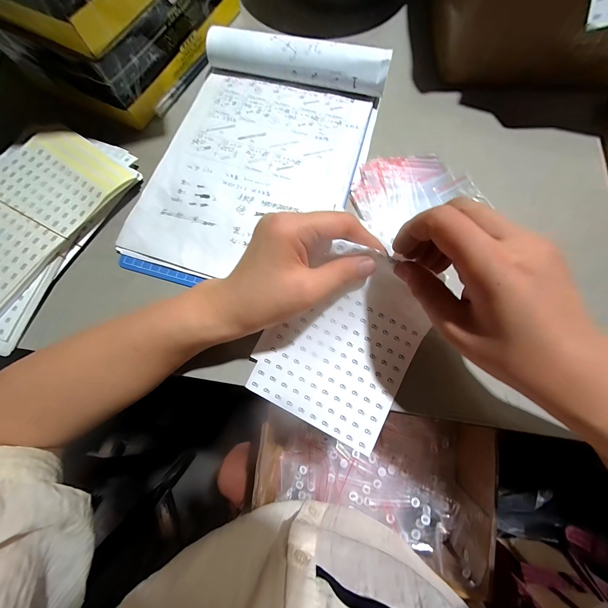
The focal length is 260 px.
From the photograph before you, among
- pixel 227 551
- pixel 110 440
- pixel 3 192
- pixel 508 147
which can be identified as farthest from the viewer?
pixel 110 440

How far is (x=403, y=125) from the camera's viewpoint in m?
0.319

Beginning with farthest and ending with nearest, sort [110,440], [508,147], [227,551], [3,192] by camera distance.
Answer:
[110,440] → [508,147] → [3,192] → [227,551]

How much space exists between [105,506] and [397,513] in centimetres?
116.4

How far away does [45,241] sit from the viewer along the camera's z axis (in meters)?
0.256

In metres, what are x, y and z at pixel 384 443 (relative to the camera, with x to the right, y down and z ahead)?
(0.102, 0.177, 0.330)

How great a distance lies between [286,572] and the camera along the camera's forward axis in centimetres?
20.1

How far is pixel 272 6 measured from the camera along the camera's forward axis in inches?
15.28

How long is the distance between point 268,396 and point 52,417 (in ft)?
0.526

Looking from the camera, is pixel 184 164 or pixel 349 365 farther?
pixel 184 164

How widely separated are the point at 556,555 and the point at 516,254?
0.677 metres

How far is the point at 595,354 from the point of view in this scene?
13.8 centimetres

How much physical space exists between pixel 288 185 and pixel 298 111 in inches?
3.97

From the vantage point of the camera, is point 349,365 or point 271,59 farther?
point 271,59

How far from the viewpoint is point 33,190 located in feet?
0.889

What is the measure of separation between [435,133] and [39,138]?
17.76 inches

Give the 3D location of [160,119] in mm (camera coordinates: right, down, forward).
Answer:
(-179, -231, 325)

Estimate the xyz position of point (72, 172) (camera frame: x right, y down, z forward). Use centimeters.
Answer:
(-24.6, -13.9, 27.7)

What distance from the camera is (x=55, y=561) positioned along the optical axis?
0.185 meters

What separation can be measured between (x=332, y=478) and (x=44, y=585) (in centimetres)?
26.5

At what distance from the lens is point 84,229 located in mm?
271

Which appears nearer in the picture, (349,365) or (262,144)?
(349,365)

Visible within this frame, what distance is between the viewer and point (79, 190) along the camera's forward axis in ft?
0.894
